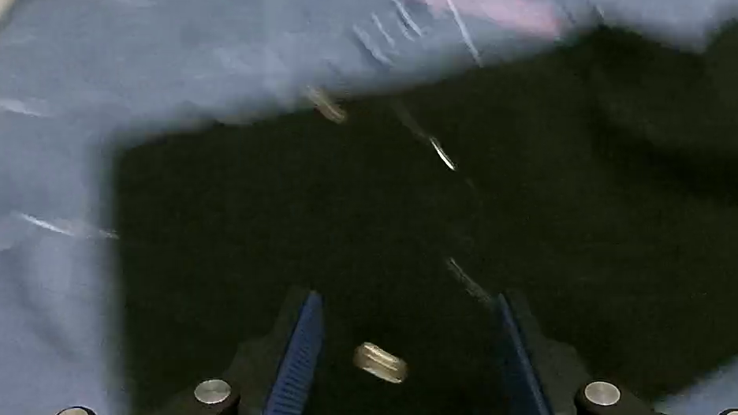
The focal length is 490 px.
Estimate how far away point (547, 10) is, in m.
0.340
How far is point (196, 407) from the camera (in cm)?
7.1
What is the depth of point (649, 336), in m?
0.179
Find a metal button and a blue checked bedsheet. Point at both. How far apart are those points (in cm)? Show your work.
Metal button: at (381, 363), depth ≈ 17.1 cm
Blue checked bedsheet: at (24, 144), depth ≈ 24.7 cm
Difference across the image ≈ 25.6 cm
Depth difference = 24.7 − 17.1 = 7.6 cm
Total distance = √(difference across the image² + depth difference²) = √(25.6² + 7.6²) = 26.7 cm
